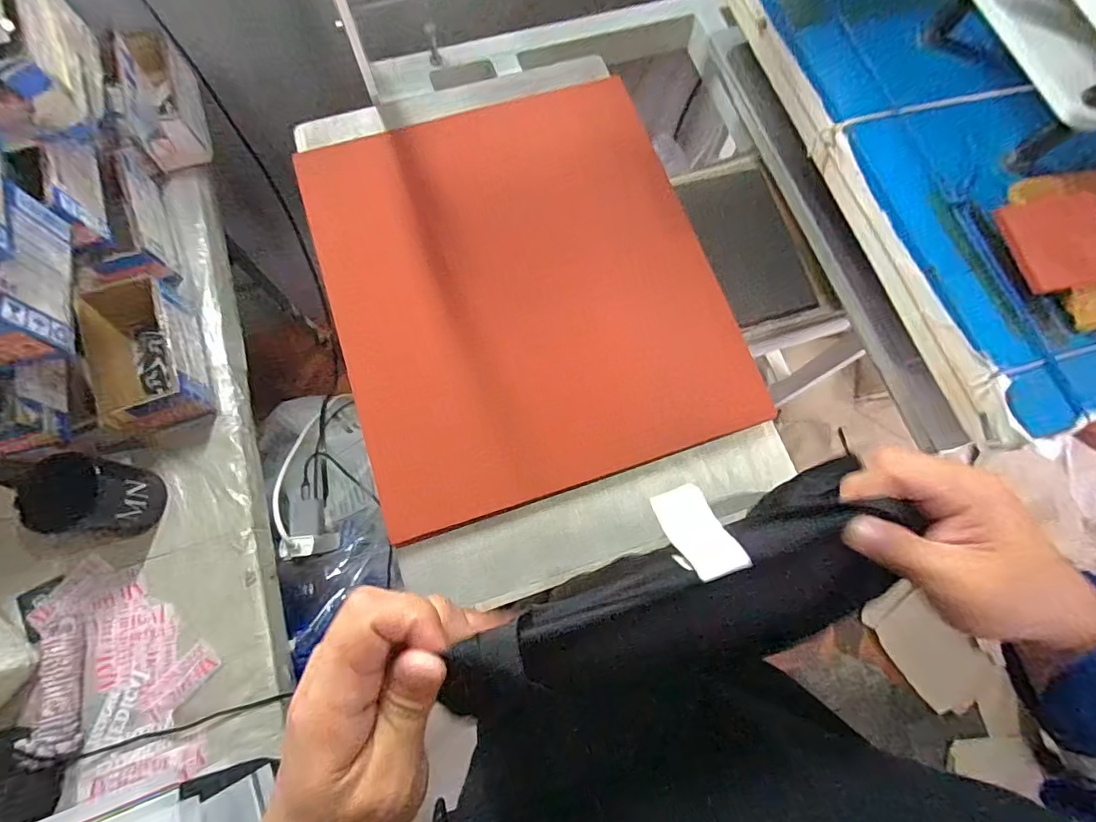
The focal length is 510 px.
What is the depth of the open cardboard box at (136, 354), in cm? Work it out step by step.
Edges: (130, 279), (156, 430)
Physical size ~ 17.9 cm
Size in the image = sqrt((156 - 130)**2 + (430 - 279)**2) = 153 px
Distance from the camera = focal length * physical size / size in the image = 510 * 17.9 / 153 = 59.7 cm
